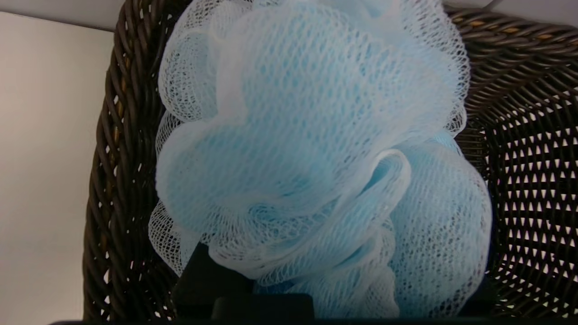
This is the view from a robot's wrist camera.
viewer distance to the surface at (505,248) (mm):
230
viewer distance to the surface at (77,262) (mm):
216
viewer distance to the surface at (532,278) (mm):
210
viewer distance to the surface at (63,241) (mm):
217
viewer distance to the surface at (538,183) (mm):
214
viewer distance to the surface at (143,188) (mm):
142
